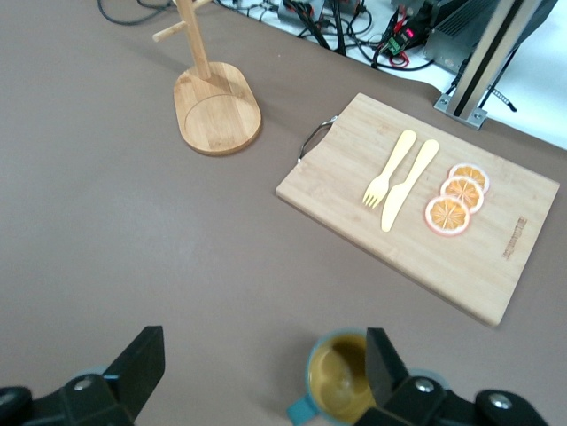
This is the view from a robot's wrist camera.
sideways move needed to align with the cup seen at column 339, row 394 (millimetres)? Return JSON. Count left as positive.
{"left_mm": -59}
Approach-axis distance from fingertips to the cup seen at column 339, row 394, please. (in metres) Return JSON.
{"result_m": 0.140}
